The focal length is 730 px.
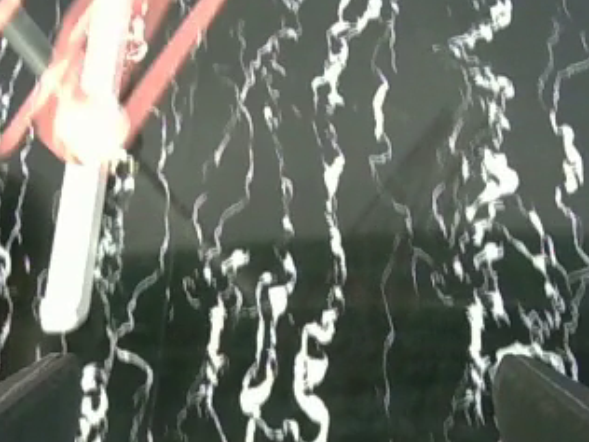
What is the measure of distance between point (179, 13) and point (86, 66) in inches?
3.92

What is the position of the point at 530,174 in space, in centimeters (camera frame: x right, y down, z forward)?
(17.4, -3.4, 54.1)

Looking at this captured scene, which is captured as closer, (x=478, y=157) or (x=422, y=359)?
(x=422, y=359)

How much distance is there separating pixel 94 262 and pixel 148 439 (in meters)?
0.153

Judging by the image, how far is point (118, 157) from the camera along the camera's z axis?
0.632m

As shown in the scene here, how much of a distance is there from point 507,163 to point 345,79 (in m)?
0.153

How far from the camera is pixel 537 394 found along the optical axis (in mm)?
122

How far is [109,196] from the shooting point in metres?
0.618

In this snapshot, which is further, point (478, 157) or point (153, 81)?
point (153, 81)

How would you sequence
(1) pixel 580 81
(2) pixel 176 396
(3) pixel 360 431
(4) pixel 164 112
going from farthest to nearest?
(4) pixel 164 112 > (1) pixel 580 81 > (2) pixel 176 396 > (3) pixel 360 431

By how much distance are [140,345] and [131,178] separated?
149mm

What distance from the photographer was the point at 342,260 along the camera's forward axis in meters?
0.547

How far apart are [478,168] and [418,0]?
0.554 feet

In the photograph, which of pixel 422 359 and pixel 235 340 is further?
pixel 235 340

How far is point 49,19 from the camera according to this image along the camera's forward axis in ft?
2.366

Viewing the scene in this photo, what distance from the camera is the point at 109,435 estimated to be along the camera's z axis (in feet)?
1.737

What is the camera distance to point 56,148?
652 mm

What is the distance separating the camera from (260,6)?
2.192 ft

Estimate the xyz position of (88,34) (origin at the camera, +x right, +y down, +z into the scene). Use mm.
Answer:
(-189, -170, 683)

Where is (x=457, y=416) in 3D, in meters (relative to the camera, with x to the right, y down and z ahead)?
(0.109, 0.131, 0.480)

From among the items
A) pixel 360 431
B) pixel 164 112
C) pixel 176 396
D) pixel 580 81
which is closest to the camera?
pixel 360 431

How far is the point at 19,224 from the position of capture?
627 mm

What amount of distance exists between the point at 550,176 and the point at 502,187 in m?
0.036
